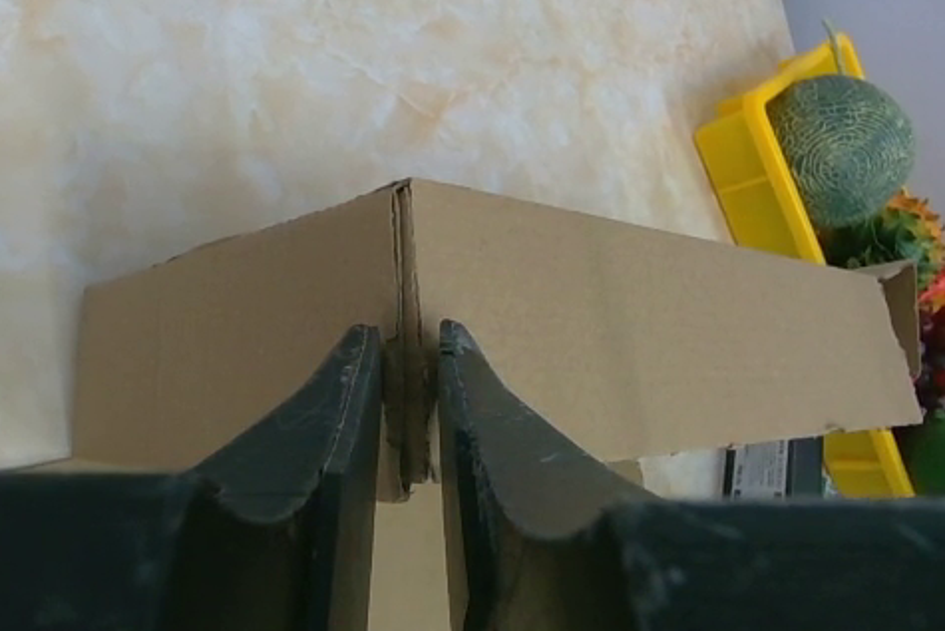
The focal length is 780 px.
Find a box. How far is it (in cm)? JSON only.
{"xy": [655, 343], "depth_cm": 19.5}
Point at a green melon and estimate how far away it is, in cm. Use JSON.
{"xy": [844, 138], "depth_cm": 56.0}
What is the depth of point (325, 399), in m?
0.103
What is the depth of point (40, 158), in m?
0.291
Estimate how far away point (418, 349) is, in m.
0.145
